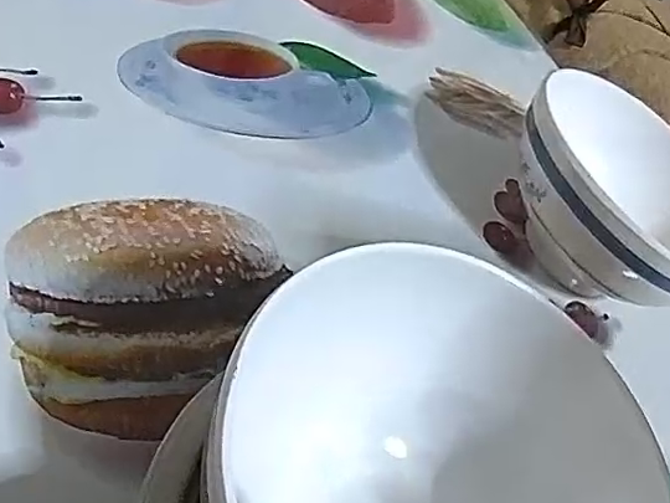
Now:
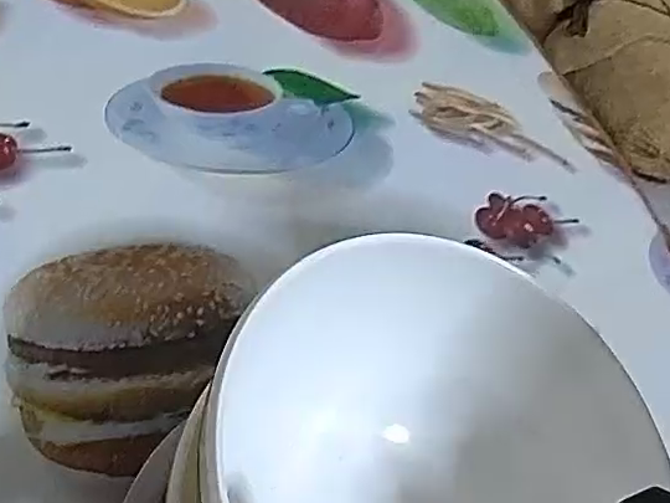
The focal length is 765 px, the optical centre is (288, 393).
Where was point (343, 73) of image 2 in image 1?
[358, 51]
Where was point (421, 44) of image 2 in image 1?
[432, 32]
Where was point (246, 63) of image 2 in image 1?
[261, 34]
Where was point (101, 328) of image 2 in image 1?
[112, 280]
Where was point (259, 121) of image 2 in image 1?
[277, 88]
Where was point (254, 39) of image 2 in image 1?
[268, 12]
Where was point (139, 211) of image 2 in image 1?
[153, 165]
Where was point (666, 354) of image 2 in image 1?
out of view
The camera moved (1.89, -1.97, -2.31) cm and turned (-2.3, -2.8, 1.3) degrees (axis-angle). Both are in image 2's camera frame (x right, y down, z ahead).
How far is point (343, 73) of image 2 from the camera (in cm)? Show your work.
Same point in image 1: (358, 51)
Lens distortion: too large to triangulate
Depth ≈ 35.0 cm
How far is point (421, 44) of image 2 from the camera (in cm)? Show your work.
Same point in image 1: (432, 32)
Lens distortion: too large to triangulate
Depth ≈ 39.1 cm
